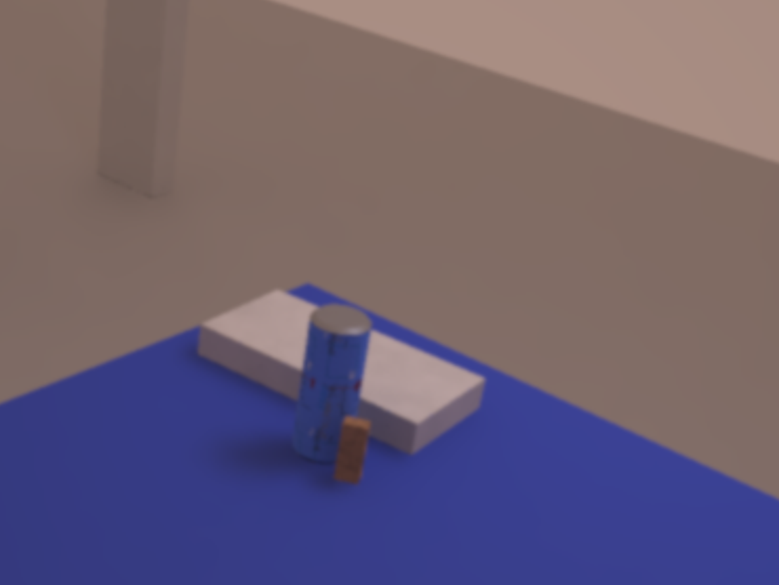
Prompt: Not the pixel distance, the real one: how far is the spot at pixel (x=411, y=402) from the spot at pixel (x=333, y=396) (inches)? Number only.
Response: 4.4

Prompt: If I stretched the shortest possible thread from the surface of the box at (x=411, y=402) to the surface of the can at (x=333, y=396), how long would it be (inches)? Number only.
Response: 1.1

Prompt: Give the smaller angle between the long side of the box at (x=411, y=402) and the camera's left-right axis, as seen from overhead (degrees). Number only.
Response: 33

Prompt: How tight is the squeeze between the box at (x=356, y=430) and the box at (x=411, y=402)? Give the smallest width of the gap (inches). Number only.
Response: 2.5

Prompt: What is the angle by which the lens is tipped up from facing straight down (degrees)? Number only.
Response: 66

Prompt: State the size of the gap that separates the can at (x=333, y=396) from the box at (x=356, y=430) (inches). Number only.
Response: 0.3

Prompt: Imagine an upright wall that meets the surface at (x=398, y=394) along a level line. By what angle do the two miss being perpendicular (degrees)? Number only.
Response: 0

